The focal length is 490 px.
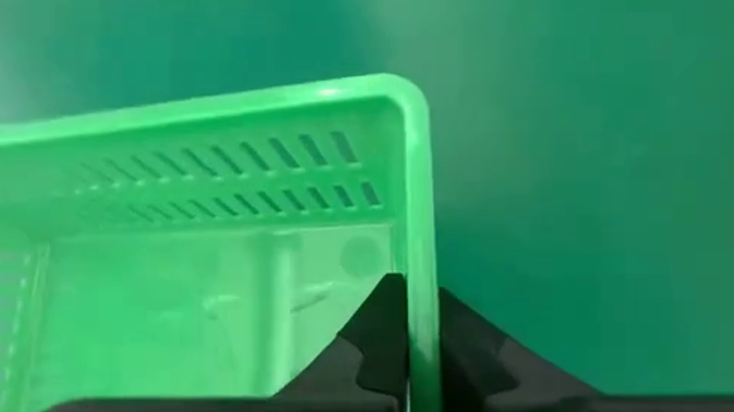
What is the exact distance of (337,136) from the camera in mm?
120

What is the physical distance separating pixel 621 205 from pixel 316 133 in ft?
0.38

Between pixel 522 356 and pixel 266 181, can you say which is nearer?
pixel 522 356

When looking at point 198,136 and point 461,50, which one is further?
point 461,50

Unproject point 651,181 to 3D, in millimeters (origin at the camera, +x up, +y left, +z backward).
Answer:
(9, -98, -167)

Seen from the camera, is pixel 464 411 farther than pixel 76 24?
No

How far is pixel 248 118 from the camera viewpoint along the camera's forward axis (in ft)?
0.37

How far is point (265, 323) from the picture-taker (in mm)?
181

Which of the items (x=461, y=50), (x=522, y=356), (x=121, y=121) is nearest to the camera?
(x=522, y=356)

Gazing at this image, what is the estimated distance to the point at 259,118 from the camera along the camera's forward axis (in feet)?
0.37

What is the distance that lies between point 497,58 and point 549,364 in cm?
14.8

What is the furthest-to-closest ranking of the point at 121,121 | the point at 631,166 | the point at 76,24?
the point at 76,24
the point at 631,166
the point at 121,121

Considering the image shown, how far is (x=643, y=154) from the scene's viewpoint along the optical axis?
16.9 cm

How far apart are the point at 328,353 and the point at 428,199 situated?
0.117 feet

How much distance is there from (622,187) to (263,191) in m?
0.12

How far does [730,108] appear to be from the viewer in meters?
0.16

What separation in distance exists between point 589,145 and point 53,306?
0.738ft

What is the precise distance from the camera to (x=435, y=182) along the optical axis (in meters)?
0.19

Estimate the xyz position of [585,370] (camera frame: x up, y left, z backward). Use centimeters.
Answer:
(-5.7, -7.6, -16.6)

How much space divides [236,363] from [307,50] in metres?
0.13

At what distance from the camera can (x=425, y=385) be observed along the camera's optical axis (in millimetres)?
78

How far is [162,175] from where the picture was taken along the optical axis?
0.472 ft

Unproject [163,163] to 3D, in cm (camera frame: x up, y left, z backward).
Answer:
(1.2, 5.7, -13.6)
